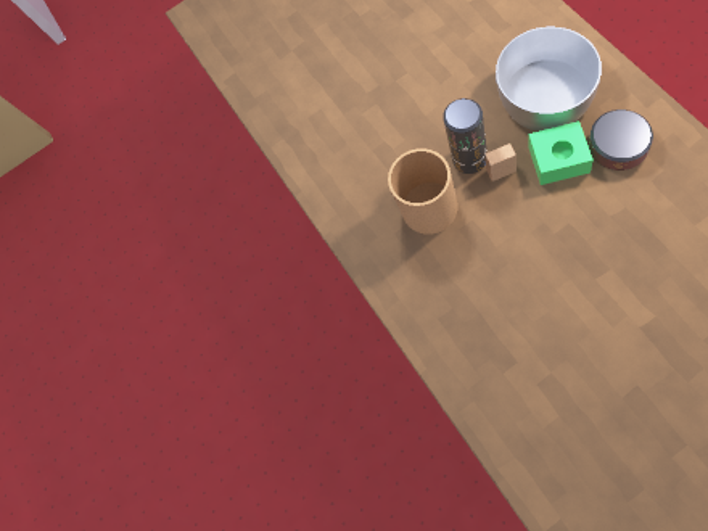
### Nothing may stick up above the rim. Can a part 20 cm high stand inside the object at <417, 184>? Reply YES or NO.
NO

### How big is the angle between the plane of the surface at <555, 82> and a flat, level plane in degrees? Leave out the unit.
0

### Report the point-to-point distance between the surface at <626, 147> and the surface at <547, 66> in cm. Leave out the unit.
20

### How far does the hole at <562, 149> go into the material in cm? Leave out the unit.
2

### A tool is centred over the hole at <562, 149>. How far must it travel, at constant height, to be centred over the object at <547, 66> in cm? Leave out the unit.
12

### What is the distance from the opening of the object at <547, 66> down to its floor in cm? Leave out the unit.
7

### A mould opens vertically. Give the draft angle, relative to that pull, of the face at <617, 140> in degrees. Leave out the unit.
90

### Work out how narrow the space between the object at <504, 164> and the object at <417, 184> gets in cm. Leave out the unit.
6

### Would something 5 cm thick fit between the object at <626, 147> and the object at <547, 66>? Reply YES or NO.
NO

